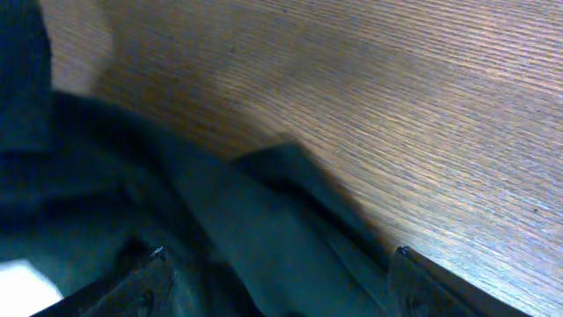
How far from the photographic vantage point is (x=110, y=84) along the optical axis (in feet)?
0.798

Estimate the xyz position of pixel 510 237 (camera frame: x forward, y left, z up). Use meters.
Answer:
(0.152, -0.125, -0.043)

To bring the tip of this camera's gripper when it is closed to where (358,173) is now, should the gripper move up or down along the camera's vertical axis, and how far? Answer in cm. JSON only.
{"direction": "up", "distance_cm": 2.5}

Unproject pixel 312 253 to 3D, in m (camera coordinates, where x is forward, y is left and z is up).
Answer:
(0.183, -0.022, -0.061)

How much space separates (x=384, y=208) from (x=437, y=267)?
9.9cm

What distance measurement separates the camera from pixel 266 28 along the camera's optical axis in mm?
196

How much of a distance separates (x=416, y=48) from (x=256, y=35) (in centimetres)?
10.4

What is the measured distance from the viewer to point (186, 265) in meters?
0.204

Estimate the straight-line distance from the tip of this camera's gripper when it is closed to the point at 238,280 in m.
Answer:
0.121

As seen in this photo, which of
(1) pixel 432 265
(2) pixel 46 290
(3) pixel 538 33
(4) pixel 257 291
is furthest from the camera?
(2) pixel 46 290

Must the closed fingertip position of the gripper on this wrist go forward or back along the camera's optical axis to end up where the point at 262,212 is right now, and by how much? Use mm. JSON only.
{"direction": "forward", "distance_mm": 98}

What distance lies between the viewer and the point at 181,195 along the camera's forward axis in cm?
21.0

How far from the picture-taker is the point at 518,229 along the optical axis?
0.151 m

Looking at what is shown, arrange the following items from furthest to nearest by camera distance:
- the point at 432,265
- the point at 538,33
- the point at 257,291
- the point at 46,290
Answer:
the point at 46,290 > the point at 257,291 > the point at 538,33 > the point at 432,265

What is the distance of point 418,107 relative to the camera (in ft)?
0.545

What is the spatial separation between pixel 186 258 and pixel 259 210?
6.5 cm

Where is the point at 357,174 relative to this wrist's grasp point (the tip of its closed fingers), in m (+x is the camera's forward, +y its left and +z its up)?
(0.083, -0.049, 0.024)

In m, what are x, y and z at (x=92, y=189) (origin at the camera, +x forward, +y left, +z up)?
(0.195, 0.128, -0.022)

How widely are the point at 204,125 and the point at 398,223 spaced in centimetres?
14.8

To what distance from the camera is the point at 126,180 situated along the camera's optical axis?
20.7 centimetres

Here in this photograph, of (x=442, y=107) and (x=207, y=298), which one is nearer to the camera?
(x=442, y=107)

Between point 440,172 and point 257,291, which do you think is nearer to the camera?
point 440,172

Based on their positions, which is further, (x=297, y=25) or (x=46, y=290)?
(x=46, y=290)

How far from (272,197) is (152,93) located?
13.0 centimetres

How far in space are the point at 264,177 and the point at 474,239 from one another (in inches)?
5.10

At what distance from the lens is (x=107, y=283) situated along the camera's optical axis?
66 mm

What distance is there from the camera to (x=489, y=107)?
6.08 inches
